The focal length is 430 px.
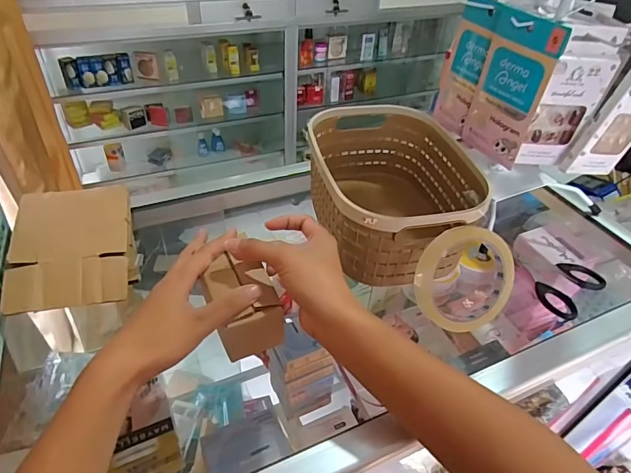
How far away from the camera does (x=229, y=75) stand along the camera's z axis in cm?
175.8

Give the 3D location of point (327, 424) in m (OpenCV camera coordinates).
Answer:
(0.015, 0.230, 0.524)

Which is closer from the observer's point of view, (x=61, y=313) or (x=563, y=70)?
(x=563, y=70)

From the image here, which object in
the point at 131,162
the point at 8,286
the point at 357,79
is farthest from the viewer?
the point at 357,79

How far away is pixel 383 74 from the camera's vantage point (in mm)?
2355

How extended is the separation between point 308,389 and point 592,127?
1.397 ft

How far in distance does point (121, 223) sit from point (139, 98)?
4.780ft

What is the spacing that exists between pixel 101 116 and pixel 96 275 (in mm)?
1534

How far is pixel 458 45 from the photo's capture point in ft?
1.599

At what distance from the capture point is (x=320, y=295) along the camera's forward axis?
0.322m

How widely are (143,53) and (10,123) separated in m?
0.810

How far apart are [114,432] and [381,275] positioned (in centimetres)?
26.1

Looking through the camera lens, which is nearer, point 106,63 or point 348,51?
point 106,63

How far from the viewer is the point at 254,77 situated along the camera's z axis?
1812 mm

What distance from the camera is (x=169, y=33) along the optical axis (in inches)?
62.51

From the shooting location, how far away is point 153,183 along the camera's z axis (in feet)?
6.218

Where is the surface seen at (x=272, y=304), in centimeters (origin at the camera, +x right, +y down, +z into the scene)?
(-3.5, 5.6, 35.3)

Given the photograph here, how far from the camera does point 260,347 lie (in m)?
0.371

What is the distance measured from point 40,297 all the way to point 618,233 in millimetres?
633

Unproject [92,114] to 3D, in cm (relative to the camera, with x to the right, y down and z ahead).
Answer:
(-87.7, -48.2, 168.9)

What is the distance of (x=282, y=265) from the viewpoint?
33.8cm

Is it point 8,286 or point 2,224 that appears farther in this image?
point 2,224

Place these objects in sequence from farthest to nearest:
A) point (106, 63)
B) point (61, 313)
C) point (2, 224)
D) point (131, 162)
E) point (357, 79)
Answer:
point (357, 79)
point (131, 162)
point (106, 63)
point (61, 313)
point (2, 224)
